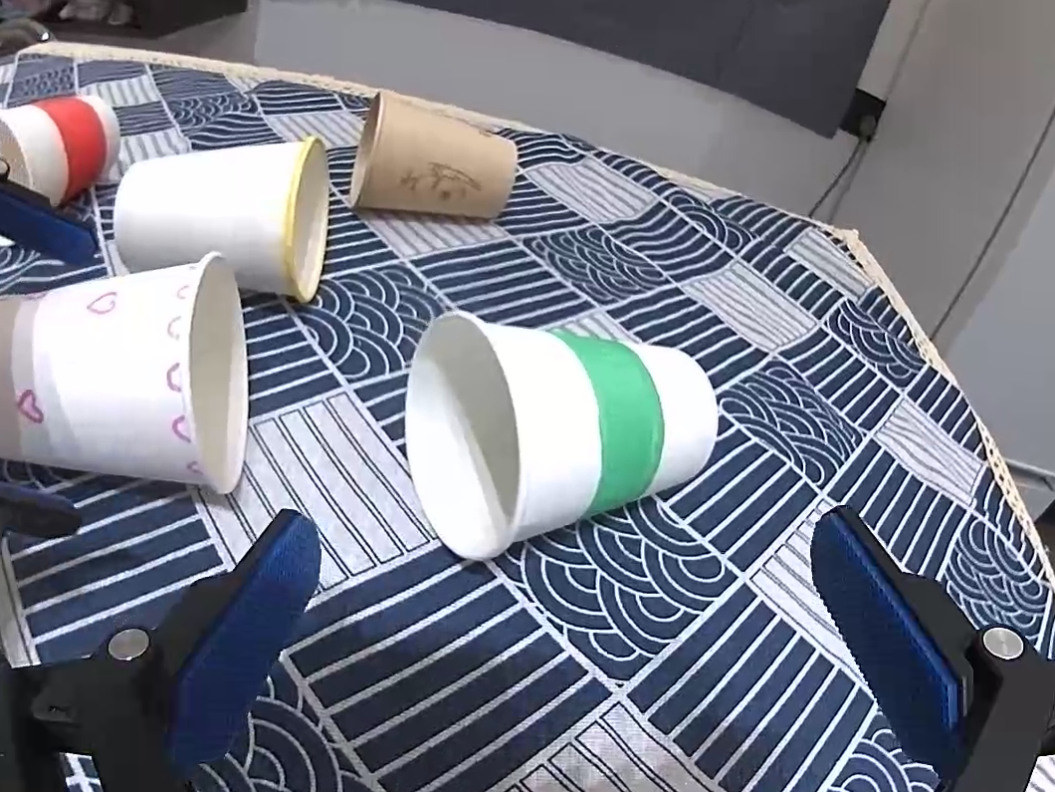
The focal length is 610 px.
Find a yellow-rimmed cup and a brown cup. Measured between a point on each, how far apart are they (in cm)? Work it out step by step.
Yellow-rimmed cup: at (247, 203), depth ≈ 21.6 cm
Brown cup: at (418, 158), depth ≈ 31.4 cm
Difference across the image ≈ 6.5 cm
Depth difference = 31.4 - 21.6 = 9.8 cm
Straight-line distance = sqrt(difference across the image^2 + depth difference^2) = sqrt(6.5^2 + 9.8^2) = 11.8 cm
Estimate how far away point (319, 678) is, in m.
0.14
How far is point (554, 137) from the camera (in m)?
0.50
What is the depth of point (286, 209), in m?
0.22
